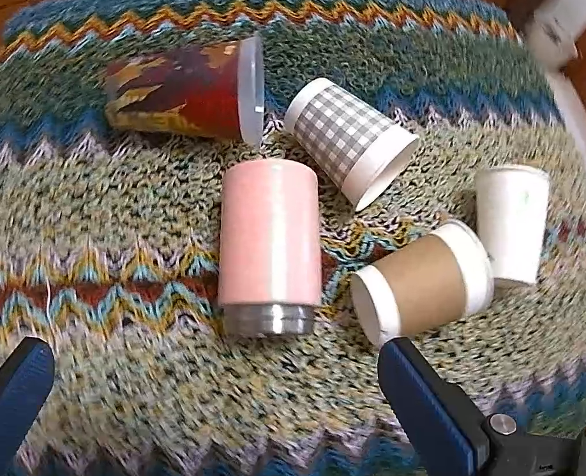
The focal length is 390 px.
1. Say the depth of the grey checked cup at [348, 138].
10.2 in
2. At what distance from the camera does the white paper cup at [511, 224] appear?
10.8 in
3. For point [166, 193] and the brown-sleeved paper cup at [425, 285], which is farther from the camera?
Point [166, 193]
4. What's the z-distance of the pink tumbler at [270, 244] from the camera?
9.0 in
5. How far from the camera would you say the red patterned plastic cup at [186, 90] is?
9.7 in
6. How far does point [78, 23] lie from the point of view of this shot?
12.8 in
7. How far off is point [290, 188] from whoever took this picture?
9.5 in
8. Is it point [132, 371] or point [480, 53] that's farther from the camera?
Point [480, 53]
